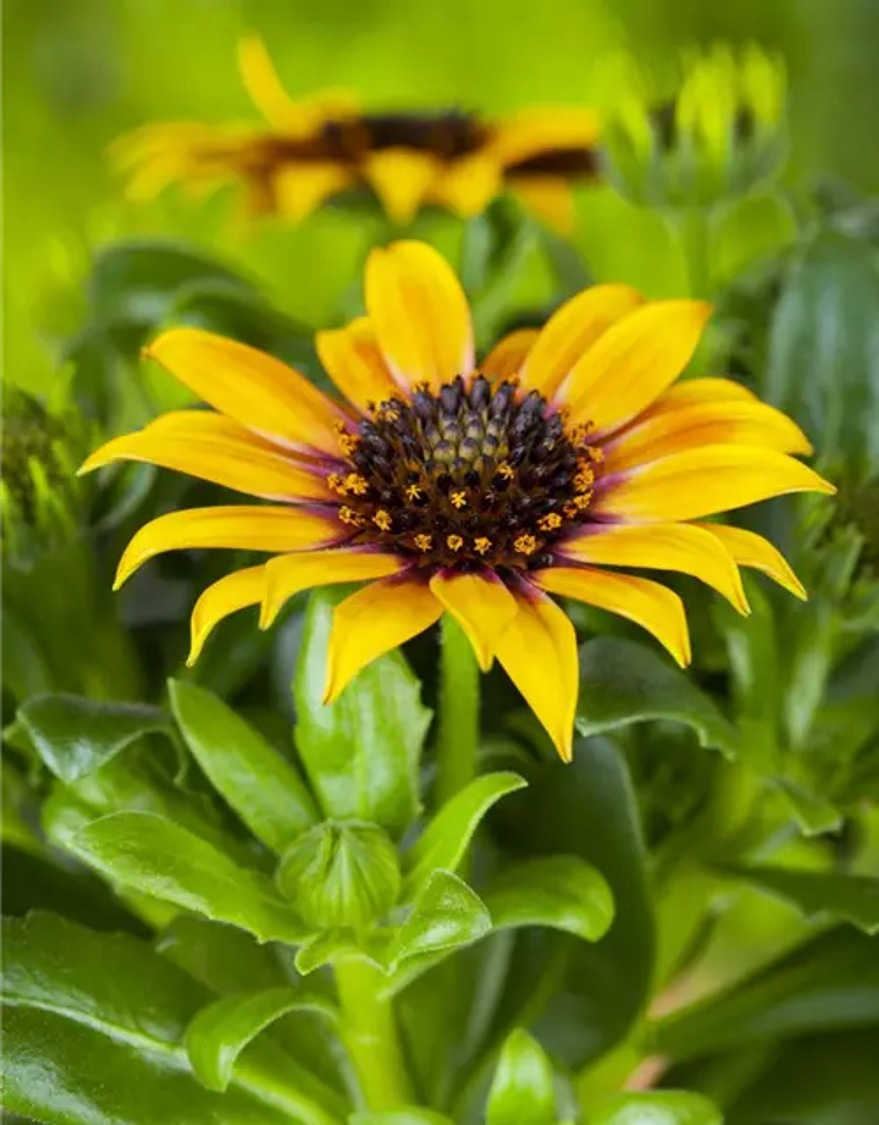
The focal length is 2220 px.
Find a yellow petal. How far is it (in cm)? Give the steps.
Pixel: (215, 459)
Endpoints: (108, 442), (331, 491)
Span in pixels = √((331 - 108)² + (491 - 442)²) = 228 px
Real span ≈ 1.9 cm
Depth = focal length × real span / span in pixels = 2220 × 1.9 / 228 = 18.5 cm
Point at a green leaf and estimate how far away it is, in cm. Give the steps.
Pixel: (619, 855)
Endpoints: (577, 1066), (588, 739)
Span in pixels = √((588 - 577)² + (1066 - 739)²) = 327 px
Real span ≈ 3.1 cm
Depth = focal length × real span / span in pixels = 2220 × 3.1 / 327 = 21.0 cm
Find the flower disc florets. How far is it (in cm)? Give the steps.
Pixel: (468, 475)
Endpoints: (331, 479), (595, 475)
Span in pixels = √((595 - 331)² + (479 - 475)²) = 264 px
Real span ≈ 2.3 cm
Depth = focal length × real span / span in pixels = 2220 × 2.3 / 264 = 19.3 cm
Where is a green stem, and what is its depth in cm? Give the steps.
Pixel: (456, 712)
Endpoints: (454, 795), (456, 621)
Span in pixels = √((456 - 454)² + (795 - 621)²) = 174 px
Real span ≈ 1.5 cm
Depth = focal length × real span / span in pixels = 2220 × 1.5 / 174 = 19.1 cm
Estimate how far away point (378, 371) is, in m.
0.206
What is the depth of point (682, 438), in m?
0.190
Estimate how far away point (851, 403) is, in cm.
22.6
